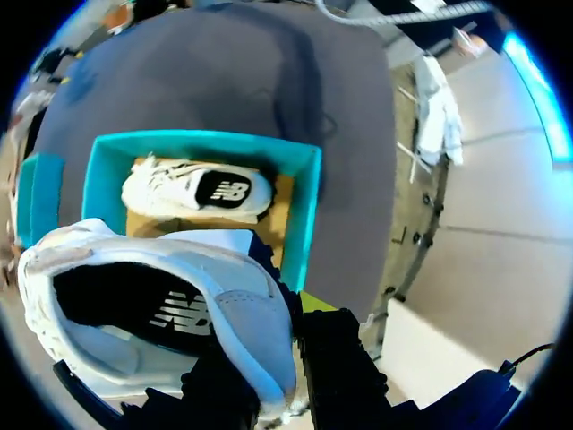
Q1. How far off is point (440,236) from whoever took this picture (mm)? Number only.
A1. 1102

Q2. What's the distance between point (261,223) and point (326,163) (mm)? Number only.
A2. 174

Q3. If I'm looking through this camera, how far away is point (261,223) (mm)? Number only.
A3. 349

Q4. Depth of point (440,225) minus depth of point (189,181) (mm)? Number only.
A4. 939

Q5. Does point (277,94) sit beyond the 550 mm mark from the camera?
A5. No.

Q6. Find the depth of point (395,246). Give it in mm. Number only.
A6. 1238

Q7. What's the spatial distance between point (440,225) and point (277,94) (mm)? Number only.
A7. 1549

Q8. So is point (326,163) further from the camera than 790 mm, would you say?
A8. No.

